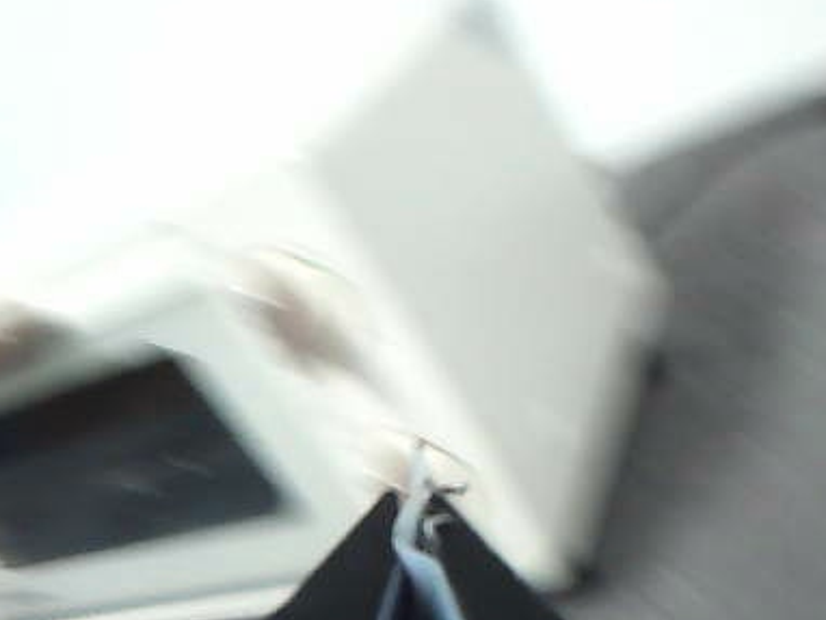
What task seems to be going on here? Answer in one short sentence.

The view is too unclear to tell the exact task, but the camera seems to be moving near a pale, boxy object.

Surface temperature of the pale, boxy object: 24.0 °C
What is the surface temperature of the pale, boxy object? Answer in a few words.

24.0 °C

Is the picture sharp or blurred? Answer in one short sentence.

The picture is badly blurred, and the top of it is overexposed.

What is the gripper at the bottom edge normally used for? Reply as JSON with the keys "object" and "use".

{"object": "gripper", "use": "grasping and holding things"}

From the jaws, how far left or right is the spot @ (442, 264) in mm? No need to be exact.

Right: 10 millimeters

